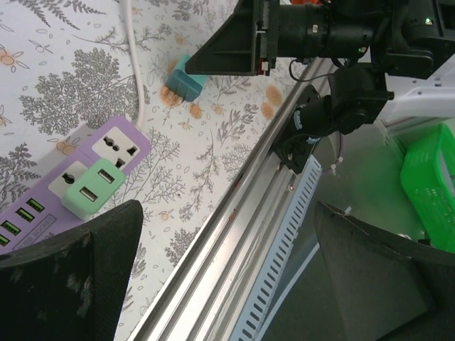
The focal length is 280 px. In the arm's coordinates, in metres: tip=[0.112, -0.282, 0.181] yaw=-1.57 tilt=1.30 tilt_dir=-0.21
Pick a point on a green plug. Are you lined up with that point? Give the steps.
Green plug: at (92, 188)
Spot straight below the gripper: (127, 238)
Error right in the image ≈ -0.053 m
Error up in the image ≈ 0.023 m
Image right, in the arm's axes = (cos(yaw), sin(yaw)) = (cos(-1.57), sin(-1.57)) = (0.001, -1.000)
Image up, in the arm's axes = (-sin(yaw), cos(yaw)) = (1.000, 0.001)
Move = error right · image right + error up · image up = -0.053 · (0.001, -1.000) + 0.023 · (1.000, 0.001) = (0.023, 0.053) m
New position = tip + move = (0.112, -0.282) + (0.023, 0.053) = (0.135, -0.229) m
Distance to move = √(0.023² + 0.053²) = 0.058 m
Lined up (within 0.02 m)? 0.058 ≥ 0.02, so no
